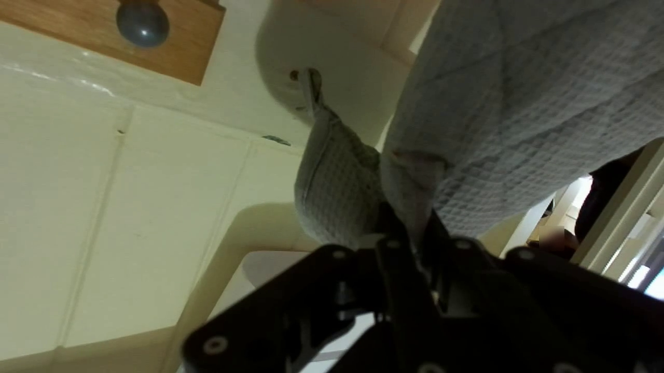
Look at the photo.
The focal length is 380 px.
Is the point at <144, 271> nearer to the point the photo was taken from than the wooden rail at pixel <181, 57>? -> No
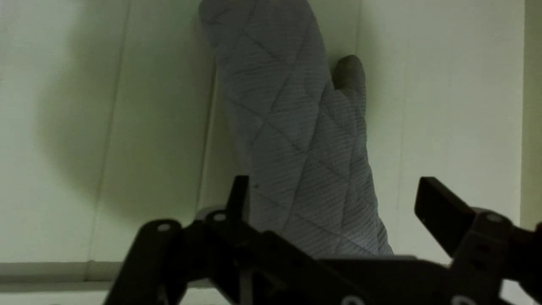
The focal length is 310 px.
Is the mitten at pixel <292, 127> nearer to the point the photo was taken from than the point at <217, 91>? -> Yes
